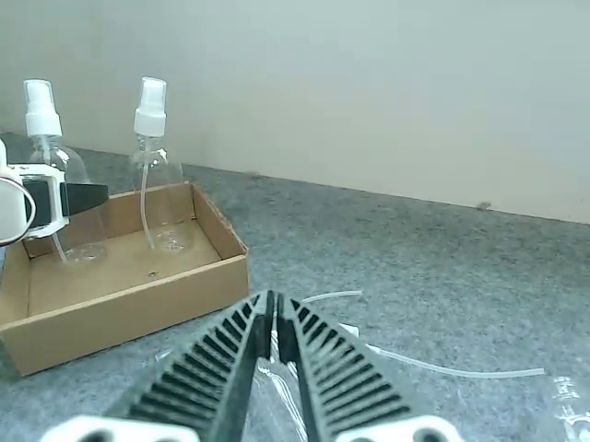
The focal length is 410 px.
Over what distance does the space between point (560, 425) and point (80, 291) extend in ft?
1.105

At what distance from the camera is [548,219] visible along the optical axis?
1.357 feet

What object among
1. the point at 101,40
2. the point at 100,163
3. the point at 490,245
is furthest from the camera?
the point at 100,163

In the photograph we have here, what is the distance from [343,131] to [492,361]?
281mm

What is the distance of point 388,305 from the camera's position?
312 millimetres

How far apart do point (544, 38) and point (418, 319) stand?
0.264 m

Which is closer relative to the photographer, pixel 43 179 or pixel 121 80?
pixel 43 179

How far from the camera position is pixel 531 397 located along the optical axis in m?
0.242

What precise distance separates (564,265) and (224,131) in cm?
38.7

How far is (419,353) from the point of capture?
27.2cm

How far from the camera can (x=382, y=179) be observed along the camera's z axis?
0.467 meters

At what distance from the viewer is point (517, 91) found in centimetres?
38.0

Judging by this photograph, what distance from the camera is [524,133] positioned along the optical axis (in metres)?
0.395

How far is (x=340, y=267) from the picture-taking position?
353 millimetres

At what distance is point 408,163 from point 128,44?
14.34 inches

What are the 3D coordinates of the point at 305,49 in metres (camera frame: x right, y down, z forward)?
(0.000, -0.179, 0.433)

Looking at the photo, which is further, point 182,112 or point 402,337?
point 182,112

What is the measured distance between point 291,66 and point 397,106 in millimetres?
121

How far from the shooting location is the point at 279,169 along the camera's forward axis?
20.09 inches

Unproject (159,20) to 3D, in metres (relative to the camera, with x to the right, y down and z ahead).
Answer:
(-0.167, -0.230, 0.477)

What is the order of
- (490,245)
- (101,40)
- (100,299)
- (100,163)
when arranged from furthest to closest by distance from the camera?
(100,163), (101,40), (490,245), (100,299)

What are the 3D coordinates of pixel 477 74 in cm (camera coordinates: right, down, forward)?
(15.9, -13.7, 38.6)

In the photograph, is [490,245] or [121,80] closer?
[490,245]
